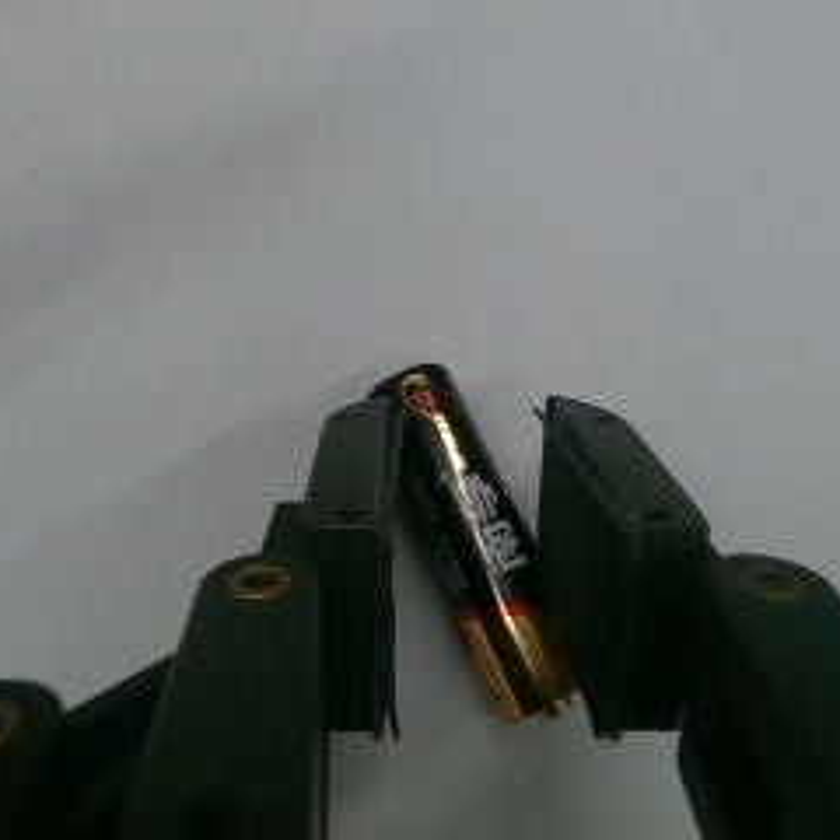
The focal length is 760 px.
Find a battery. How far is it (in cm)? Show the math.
Location: (477, 537)
Edge pixels: (401, 377), (555, 711)
Size in the image = √((555 − 401)² + (711 − 377)²) = 368 px
Real size ≈ 4.8 cm
Distance = focal length × real size ÷ size in the image = 760 × 4.8 ÷ 368 = 9.9 cm
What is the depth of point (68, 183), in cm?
13.3
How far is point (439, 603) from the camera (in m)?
0.110
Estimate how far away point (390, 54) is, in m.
0.150
